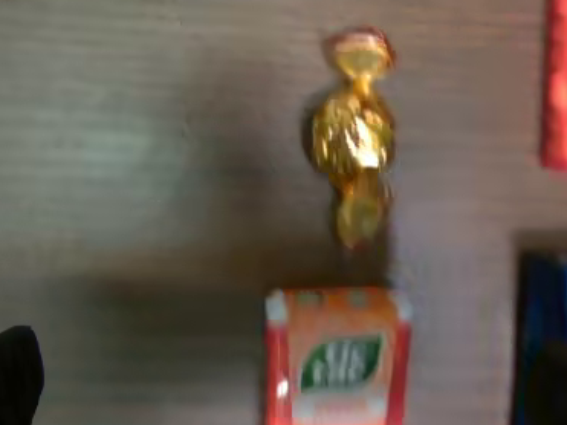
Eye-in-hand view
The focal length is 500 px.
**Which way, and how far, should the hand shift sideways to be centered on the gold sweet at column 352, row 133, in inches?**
right 0.8 in

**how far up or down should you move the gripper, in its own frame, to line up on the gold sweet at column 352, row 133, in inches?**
up 1.1 in

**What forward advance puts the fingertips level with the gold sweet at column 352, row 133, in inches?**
approx. 2.0 in

